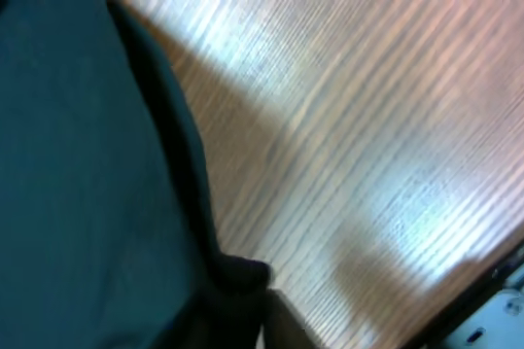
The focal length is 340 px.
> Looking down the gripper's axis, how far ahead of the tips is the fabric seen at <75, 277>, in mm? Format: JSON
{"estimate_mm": 155}
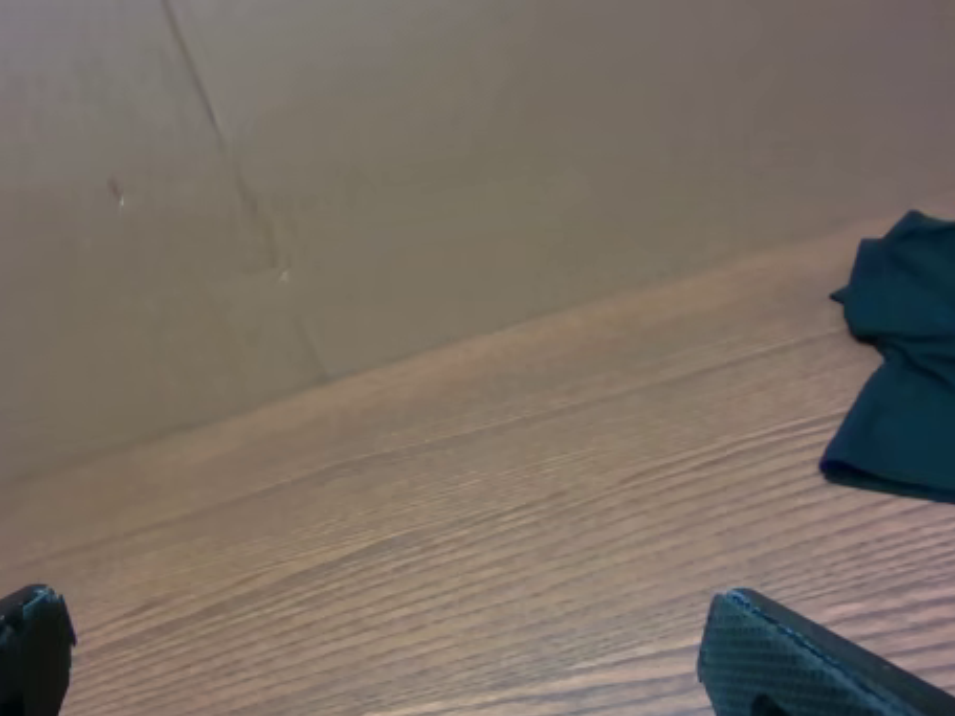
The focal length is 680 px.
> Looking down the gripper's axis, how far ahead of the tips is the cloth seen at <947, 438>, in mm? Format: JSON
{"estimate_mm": 220}
